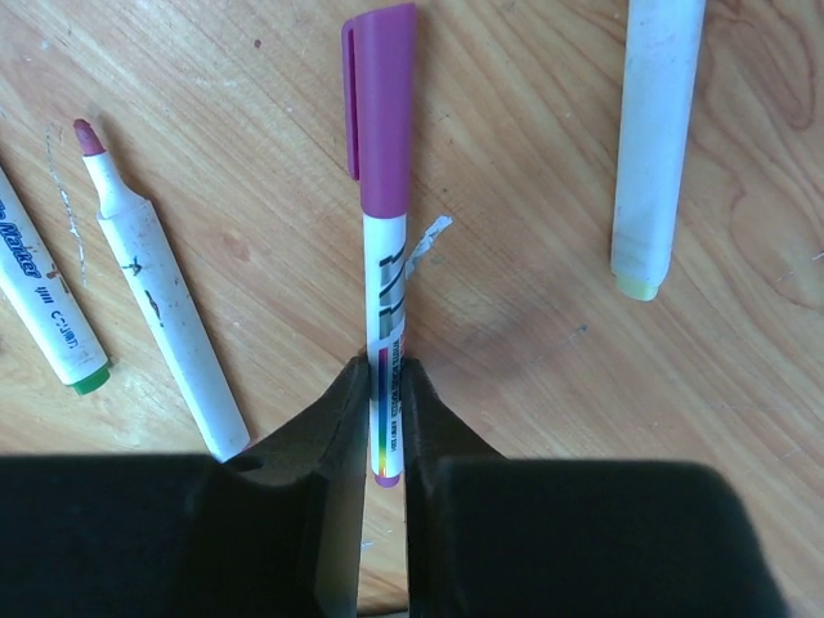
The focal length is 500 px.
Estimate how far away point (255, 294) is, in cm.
13.8
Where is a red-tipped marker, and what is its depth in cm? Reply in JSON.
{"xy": [90, 142], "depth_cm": 10.9}
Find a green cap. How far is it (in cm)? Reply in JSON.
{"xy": [95, 380], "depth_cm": 15.0}
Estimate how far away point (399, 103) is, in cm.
9.8
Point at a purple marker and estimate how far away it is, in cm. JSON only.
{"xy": [379, 37], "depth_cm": 9.1}
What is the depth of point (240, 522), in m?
0.042
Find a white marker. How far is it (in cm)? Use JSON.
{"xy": [662, 28], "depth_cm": 8.9}
